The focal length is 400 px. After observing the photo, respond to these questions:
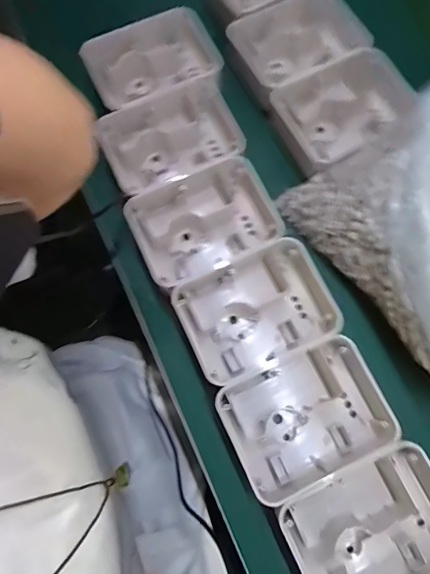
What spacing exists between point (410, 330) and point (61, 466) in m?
0.282

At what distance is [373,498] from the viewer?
340mm

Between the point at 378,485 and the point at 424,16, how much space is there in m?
1.097

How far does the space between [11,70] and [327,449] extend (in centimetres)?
34.7

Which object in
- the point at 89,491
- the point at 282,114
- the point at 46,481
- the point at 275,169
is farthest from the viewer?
the point at 275,169

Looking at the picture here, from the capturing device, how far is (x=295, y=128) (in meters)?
0.422

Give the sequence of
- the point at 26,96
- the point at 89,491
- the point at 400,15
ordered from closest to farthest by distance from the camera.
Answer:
the point at 26,96
the point at 89,491
the point at 400,15

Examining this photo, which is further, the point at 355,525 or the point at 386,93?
the point at 386,93

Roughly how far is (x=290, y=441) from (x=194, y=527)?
164mm

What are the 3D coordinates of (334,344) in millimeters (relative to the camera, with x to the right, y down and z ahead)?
(108, 52, 362)

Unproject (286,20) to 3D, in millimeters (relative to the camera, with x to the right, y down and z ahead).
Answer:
(79, -293, 441)

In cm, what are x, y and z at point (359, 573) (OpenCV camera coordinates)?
(11.6, 23.0, 32.2)

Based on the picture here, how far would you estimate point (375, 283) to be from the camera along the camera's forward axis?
1.166ft

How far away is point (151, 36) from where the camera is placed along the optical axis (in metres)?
0.433

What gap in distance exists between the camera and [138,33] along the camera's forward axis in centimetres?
42.8

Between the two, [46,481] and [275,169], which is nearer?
[46,481]

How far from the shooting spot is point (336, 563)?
1.073 ft

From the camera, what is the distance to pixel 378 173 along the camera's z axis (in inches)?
13.38

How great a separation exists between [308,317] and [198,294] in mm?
108

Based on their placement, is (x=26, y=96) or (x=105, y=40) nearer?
(x=26, y=96)

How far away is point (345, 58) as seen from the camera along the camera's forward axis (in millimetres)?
416

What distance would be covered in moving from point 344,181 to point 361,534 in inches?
11.90

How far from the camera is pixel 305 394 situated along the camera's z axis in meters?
0.364
